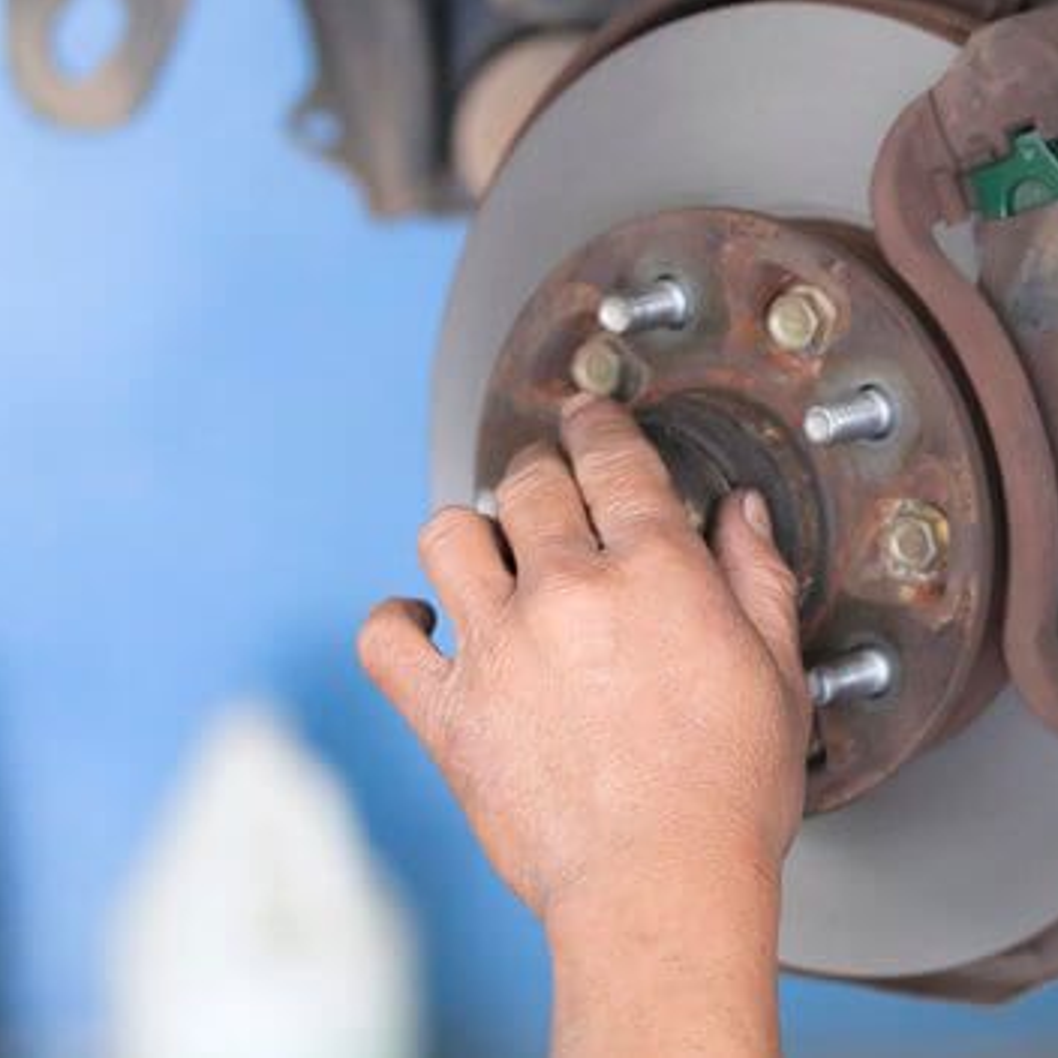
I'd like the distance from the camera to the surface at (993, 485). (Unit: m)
Approximately 1.003 metres
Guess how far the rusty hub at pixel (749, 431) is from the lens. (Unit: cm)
Approximately 103.5 centimetres
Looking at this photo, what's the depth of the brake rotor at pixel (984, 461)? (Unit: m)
Approximately 1.001 metres
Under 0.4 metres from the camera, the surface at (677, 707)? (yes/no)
No
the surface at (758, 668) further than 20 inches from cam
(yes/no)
Yes
